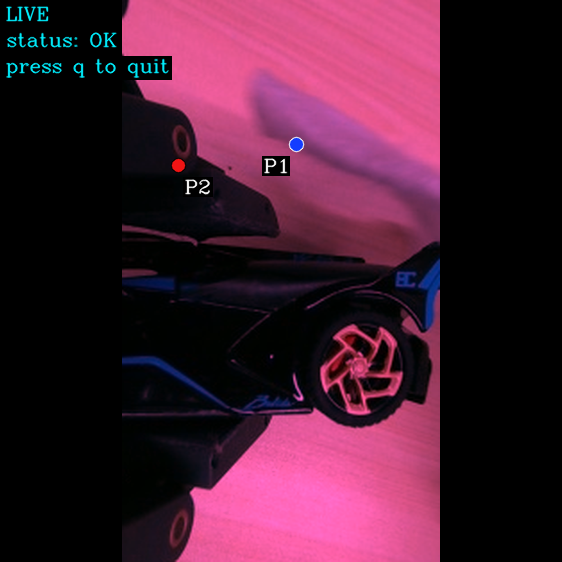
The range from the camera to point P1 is 5.6 inches.
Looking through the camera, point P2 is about 2.6 inches away.
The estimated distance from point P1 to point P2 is 3.4 inches.
